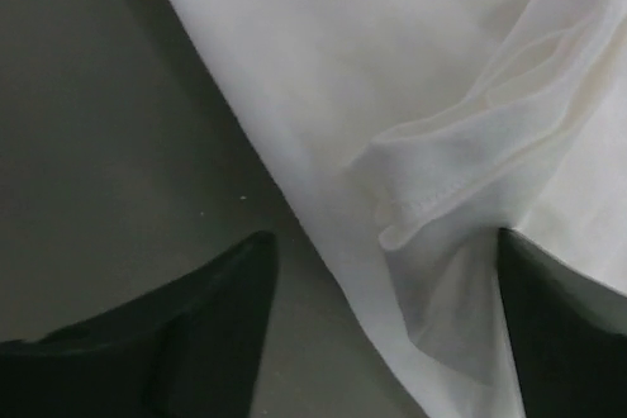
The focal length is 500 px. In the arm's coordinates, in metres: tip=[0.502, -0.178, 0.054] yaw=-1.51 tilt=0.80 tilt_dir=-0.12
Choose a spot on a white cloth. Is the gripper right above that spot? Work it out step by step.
White cloth: pixel (449, 57)
Going straight down, the gripper lands at: (384, 243)
Offset right in the picture ≈ 0.024 m
Offset up in the picture ≈ 0.058 m
Picture right, in the arm's axes = (cos(yaw), sin(yaw)) = (cos(-1.51), sin(-1.51)) = (0.061, -0.998)
Picture up, in the arm's axes = (-sin(yaw), cos(yaw)) = (0.998, 0.061)
Move = offset right * picture right + offset up * picture up = 0.024 * (0.061, -0.998) + 0.058 * (0.998, 0.061) = (0.059, -0.020) m
Goal = tip + move = (0.502, -0.178) + (0.059, -0.020) = (0.561, -0.198) m
Length of the move = sqrt(0.059^2 + (-0.020)^2) = 0.062 m
Lined up (within 0.02 m)? 0.062 >= 0.02, so no
